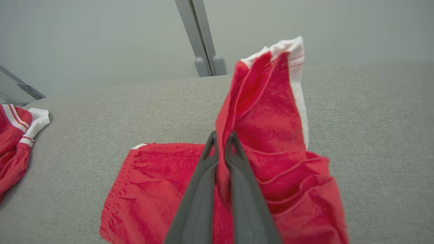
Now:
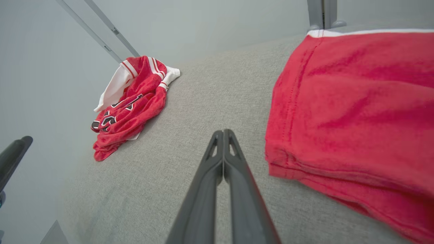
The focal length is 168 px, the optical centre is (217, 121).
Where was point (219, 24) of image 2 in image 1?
[107, 48]
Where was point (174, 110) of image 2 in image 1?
[38, 175]
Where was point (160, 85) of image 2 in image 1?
[21, 141]
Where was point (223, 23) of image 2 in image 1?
[113, 47]
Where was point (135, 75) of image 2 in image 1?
out of view
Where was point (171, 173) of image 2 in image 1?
out of view
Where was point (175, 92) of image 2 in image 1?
[41, 148]
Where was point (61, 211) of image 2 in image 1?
out of view
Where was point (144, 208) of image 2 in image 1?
out of view
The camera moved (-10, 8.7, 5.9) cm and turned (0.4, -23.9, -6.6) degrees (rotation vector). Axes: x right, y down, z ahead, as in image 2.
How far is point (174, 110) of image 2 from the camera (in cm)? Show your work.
In image 1: (38, 175)
Lens distortion: too large to triangulate
Depth ≈ 31.6 cm
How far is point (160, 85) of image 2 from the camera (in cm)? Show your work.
In image 1: (21, 141)
Lens distortion: too large to triangulate
Depth ≈ 37.9 cm
